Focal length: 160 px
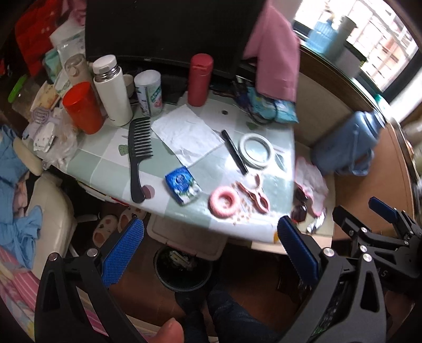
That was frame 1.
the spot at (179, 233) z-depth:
0.50 metres
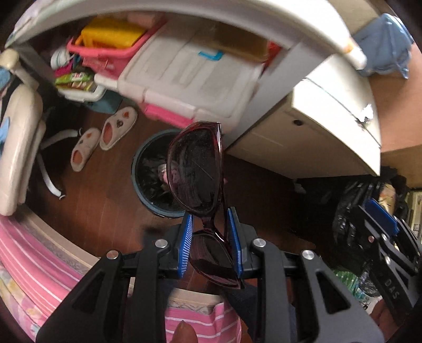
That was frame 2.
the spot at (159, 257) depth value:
0.07 metres
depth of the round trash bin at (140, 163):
0.49 metres
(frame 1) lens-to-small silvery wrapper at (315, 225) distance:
0.51 metres
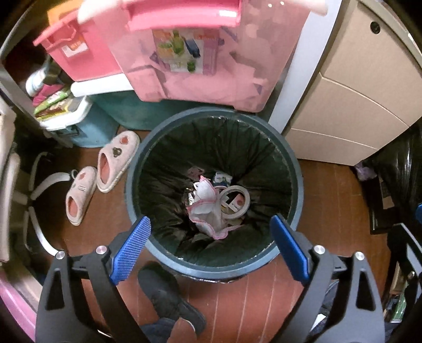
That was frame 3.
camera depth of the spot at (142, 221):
0.10 metres
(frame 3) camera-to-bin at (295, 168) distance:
0.23 metres
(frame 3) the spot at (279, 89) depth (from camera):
0.27 metres
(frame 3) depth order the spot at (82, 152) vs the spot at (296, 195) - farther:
the spot at (82, 152)
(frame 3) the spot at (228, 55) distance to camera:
0.15 metres
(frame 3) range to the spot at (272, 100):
0.31 metres
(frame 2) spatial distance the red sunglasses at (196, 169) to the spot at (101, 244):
0.90 metres
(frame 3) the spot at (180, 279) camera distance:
0.43 metres
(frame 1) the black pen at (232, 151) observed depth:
0.41 metres
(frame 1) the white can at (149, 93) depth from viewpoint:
0.34 metres
